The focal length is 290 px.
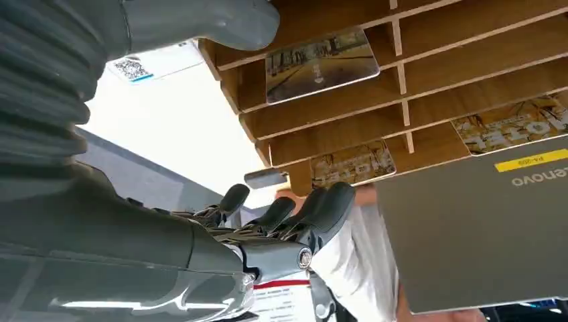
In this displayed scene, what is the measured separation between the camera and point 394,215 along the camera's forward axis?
354 mm

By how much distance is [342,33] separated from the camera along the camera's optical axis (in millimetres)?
149

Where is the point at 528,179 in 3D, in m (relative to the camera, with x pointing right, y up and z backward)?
(0.275, -0.018, -0.324)

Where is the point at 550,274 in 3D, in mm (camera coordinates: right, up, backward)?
(253, -106, -273)

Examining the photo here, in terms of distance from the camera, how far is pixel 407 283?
0.31 metres

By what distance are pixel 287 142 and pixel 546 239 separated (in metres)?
0.29

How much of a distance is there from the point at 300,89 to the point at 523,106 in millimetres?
141

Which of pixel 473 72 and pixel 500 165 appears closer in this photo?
pixel 473 72

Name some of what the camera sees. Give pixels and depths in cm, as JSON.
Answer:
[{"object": "wooden rack", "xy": [429, 88], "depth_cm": 17.2}]

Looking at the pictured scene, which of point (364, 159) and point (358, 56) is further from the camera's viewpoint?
point (364, 159)

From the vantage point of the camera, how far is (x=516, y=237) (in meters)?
0.30

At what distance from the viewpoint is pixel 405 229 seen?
1.118ft

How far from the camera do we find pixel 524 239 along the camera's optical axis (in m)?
0.30

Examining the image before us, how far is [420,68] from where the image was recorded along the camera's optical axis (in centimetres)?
17.9

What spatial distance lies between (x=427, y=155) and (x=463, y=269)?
0.17 meters

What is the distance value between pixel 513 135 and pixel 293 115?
0.13 meters

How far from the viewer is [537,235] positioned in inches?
11.55

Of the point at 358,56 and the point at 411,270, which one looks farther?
the point at 411,270
